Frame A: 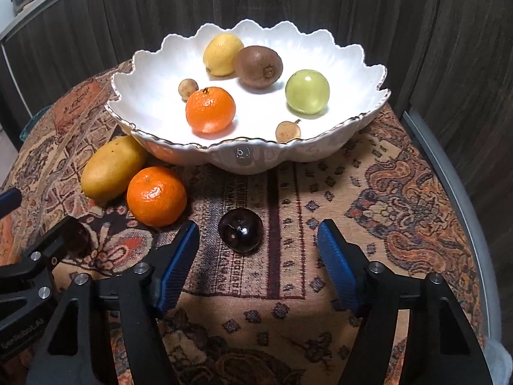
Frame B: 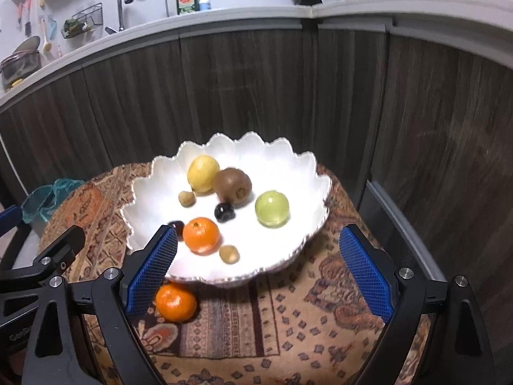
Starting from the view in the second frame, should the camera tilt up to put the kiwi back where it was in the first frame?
No
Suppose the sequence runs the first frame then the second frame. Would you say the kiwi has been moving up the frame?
No
